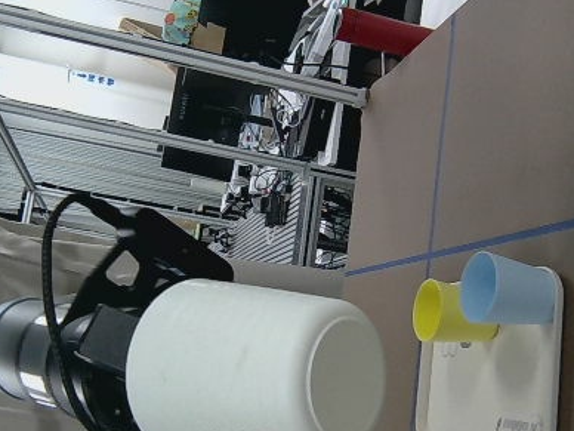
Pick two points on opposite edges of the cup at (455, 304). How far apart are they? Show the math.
Real size ≈ 6.9 cm
Endpoints: (455, 283), (455, 341)
Apparent size = 341 − 283 = 58 px
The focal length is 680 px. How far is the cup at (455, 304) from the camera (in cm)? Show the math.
Distance = focal length × real size / apparent size = 680 × 6.9 / 58 = 80.9 cm
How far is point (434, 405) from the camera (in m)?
0.955
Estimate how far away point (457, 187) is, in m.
0.997
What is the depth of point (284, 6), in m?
2.168
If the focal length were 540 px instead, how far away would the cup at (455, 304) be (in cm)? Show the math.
Distance = focal length × real size / apparent size = 540 × 6.9 / 58 = 64.2 cm
